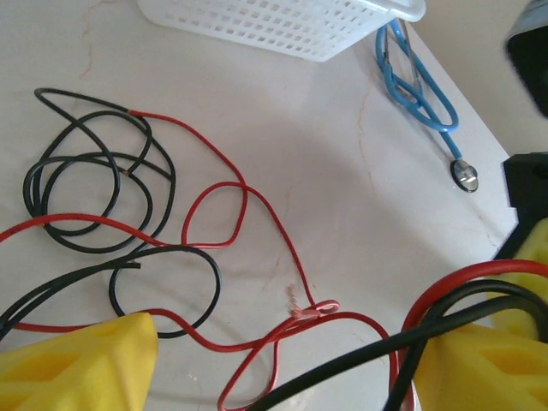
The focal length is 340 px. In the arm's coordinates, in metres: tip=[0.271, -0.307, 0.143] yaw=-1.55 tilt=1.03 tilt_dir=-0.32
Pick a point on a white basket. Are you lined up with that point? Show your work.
White basket: at (312, 30)
Going straight down, the gripper lands at: (173, 357)
Error right in the image ≈ 0.071 m
Error up in the image ≈ 0.264 m
Image right, in the arm's axes = (cos(yaw), sin(yaw)) = (cos(-1.55), sin(-1.55)) = (0.021, -1.000)
Image up, in the arm's axes = (-sin(yaw), cos(yaw)) = (1.000, 0.021)
Move = error right × image right + error up × image up = 0.071 × (0.021, -1.000) + 0.264 × (1.000, 0.021) = (0.265, -0.065) m
New position = tip + move = (0.271, -0.307) + (0.265, -0.065) = (0.536, -0.372) m
Length of the move = √(0.265² + (-0.065)²) = 0.273 m
Lined up (within 0.02 m)? 0.273 ≥ 0.02, so no
